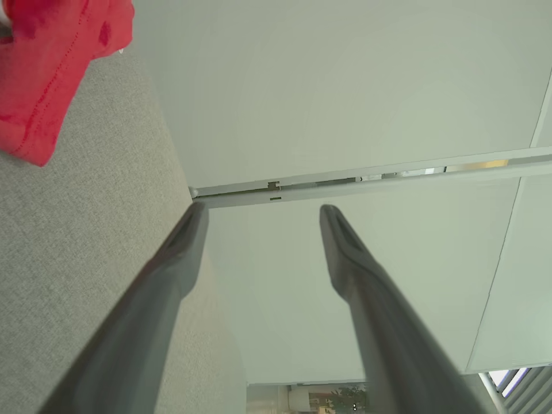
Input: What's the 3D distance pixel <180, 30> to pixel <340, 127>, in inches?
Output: 18.7 inches
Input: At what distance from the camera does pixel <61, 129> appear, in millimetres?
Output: 189 millimetres
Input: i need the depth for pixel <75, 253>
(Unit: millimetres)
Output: 196 millimetres
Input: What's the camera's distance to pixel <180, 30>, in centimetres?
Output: 64.3 centimetres
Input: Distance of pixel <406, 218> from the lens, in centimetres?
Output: 89.2 centimetres
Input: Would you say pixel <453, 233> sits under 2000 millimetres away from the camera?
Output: yep
